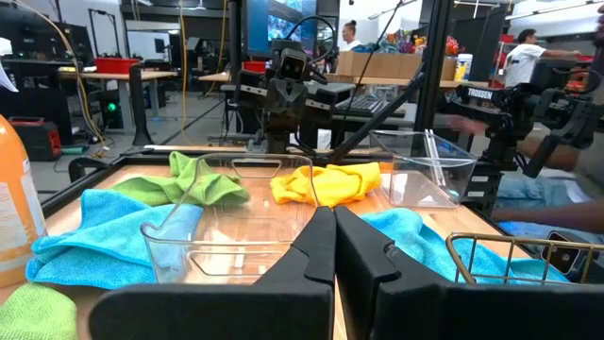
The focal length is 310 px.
What movement along the gripper's own three axes takes its tips to the green towel at pixel [39, 310]? Round it.
Left: 0.25 m, then down: 0.16 m, then forward: 0.12 m
which direction should the robot hand go, and how much, to face the blue towel at pixel [95, 256] straight on
Round it.
Left: 0.24 m, then down: 0.14 m
With 0.08 m more along my pointing direction, would I still be short of the blue towel at pixel [95, 256]?
Yep
